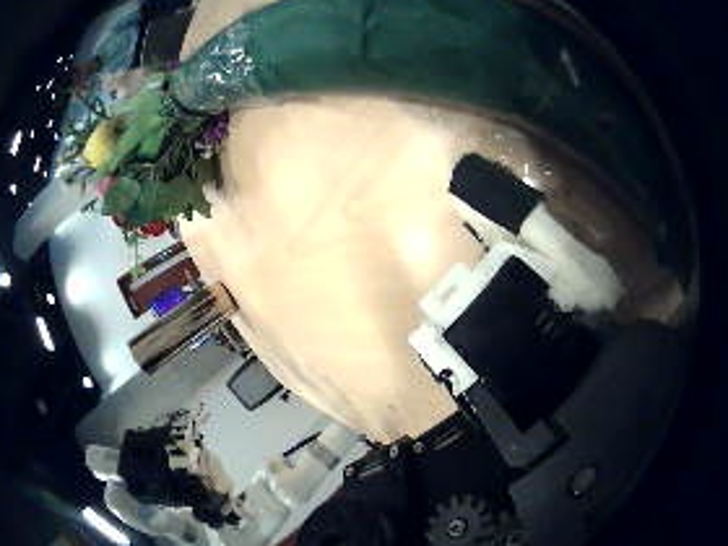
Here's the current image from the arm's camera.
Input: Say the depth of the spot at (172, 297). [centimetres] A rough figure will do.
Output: 132cm
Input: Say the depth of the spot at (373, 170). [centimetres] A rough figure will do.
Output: 9cm
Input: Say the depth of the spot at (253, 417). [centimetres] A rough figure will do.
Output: 165cm
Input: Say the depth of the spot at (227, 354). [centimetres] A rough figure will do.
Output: 204cm
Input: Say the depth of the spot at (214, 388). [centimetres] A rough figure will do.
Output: 176cm
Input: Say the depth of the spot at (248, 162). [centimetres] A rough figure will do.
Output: 13cm
